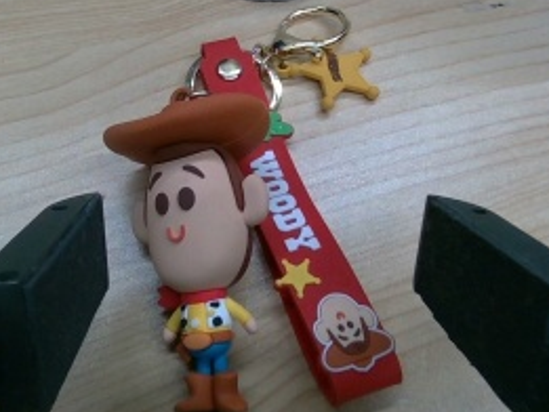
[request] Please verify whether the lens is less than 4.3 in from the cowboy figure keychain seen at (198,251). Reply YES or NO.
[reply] NO.
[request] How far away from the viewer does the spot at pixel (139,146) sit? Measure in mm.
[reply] Approx. 148 mm.
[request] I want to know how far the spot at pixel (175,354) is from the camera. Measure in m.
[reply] Approx. 0.15 m.
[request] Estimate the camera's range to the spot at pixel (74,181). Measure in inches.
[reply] Approx. 7 in.
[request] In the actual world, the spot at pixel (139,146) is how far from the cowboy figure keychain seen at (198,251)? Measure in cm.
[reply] Approx. 4 cm.
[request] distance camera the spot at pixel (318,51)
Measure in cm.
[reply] Approx. 22 cm.
